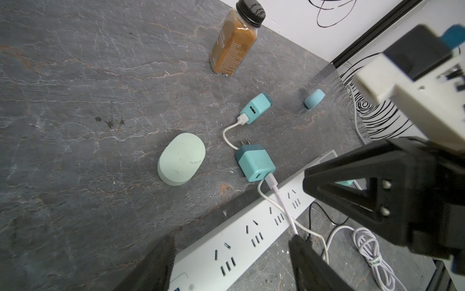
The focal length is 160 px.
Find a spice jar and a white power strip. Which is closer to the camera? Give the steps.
Spice jar: pixel (244, 18), depth ≈ 22.4 cm
White power strip: pixel (217, 259), depth ≈ 15.0 cm
Comparison: 15.0 < 22.4
Closer to the camera: white power strip
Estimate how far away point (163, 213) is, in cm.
17.0
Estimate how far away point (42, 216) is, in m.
0.128
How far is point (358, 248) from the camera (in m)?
0.306
